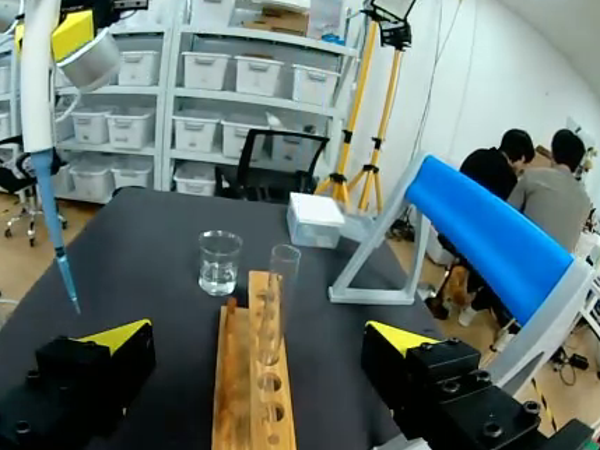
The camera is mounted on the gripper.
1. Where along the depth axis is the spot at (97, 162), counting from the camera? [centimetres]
around 183.5 cm
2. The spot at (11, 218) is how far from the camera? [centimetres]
around 146.8 cm
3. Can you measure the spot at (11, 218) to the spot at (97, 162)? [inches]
around 34.9 in
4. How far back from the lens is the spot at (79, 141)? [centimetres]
around 161.5 cm
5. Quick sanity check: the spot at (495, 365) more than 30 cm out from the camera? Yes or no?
no
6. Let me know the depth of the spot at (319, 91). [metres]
around 1.712 m
